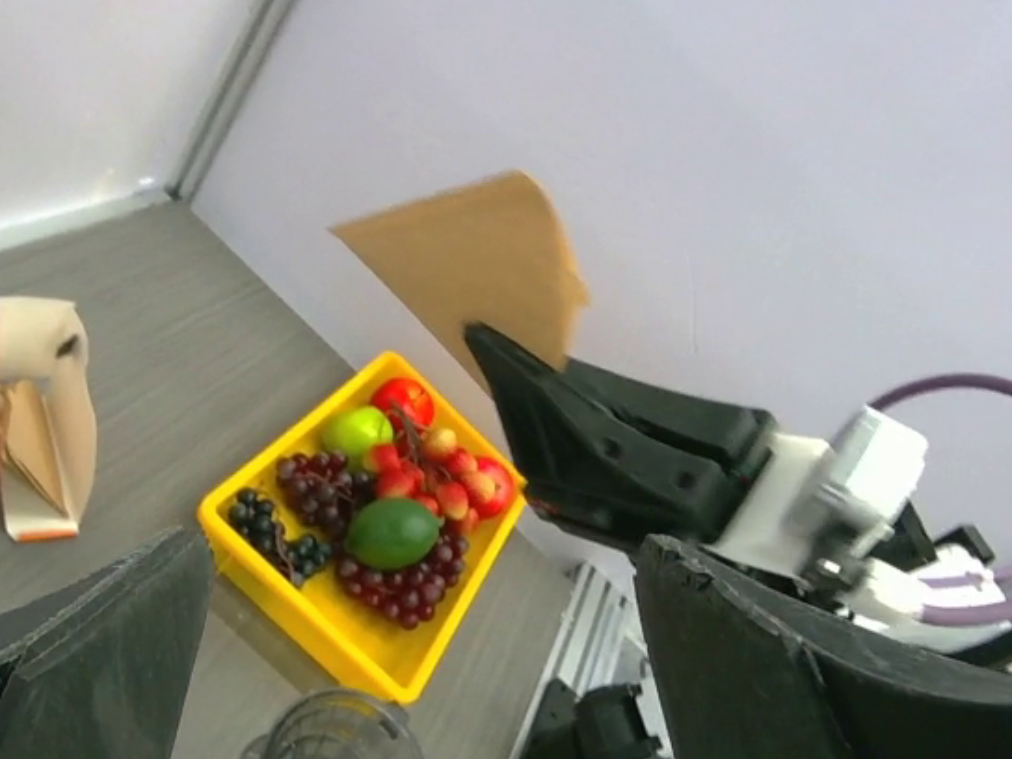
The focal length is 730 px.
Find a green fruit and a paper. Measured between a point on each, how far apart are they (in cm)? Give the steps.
Green fruit: at (391, 531), depth ≈ 66.8 cm
Paper: at (36, 404), depth ≈ 57.6 cm
Gap in the image plane ≈ 29.8 cm
Depth gap = 66.8 - 57.6 = 9.2 cm
Total distance = sqrt(gap in the image plane^2 + depth gap^2) = sqrt(29.8^2 + 9.2^2) = 31.2 cm
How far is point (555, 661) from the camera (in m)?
0.846
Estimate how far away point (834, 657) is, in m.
0.080
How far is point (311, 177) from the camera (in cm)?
87.9
